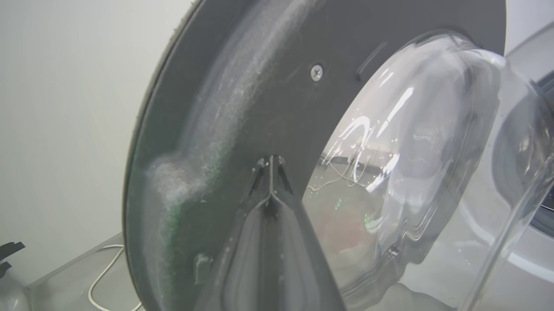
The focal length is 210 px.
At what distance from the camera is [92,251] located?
0.839 metres

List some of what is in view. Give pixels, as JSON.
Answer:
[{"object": "clear glass bowl", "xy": [411, 142]}]

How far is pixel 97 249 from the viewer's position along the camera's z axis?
2.803 ft

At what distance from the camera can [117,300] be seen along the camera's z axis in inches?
27.06

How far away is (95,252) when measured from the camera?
0.856 meters

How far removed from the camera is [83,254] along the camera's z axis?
2.651 ft
